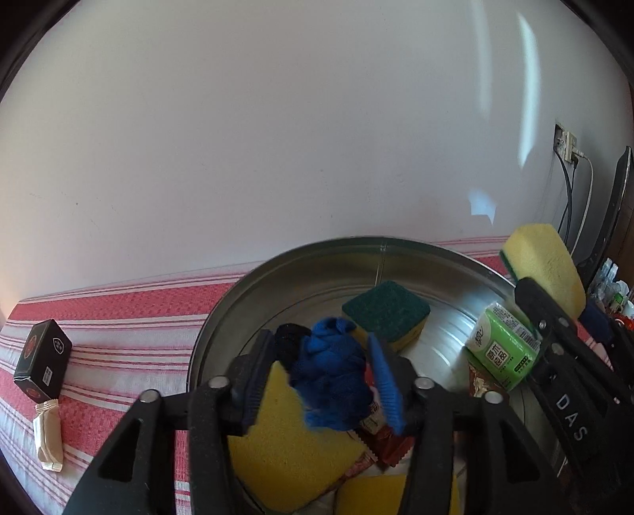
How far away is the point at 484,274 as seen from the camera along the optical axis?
197 mm

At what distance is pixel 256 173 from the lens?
0.836 feet

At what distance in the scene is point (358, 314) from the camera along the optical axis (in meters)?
0.199

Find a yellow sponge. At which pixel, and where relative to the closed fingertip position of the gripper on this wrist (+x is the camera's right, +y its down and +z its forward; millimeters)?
(285,448), offset (-15, 44, -42)

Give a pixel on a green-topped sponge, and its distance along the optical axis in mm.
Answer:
[386, 313], 196 mm

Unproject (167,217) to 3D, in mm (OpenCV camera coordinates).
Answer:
(-188, -68, 253)

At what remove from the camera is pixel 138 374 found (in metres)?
0.167

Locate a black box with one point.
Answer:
(42,361)

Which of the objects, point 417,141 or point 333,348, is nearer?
point 333,348

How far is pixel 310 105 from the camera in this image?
0.221 meters

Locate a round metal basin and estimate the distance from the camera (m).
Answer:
(301, 262), 0.222 m

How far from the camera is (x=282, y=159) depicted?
0.252 metres

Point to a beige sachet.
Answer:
(48, 436)

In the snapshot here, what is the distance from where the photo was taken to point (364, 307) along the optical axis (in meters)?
0.204

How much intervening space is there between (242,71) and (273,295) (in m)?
0.236

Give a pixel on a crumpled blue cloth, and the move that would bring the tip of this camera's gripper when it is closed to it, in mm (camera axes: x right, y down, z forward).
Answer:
(333,376), offset (6, 8, -37)

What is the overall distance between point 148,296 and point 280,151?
0.798 feet

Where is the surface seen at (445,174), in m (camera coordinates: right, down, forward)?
(0.187, -0.146, 0.305)

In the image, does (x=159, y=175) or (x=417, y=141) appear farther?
(x=417, y=141)

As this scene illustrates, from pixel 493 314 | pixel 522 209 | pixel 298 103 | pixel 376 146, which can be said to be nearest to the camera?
pixel 493 314

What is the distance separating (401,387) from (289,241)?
0.264 m

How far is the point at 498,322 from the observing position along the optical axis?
0.154 m

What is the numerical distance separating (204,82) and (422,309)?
315mm
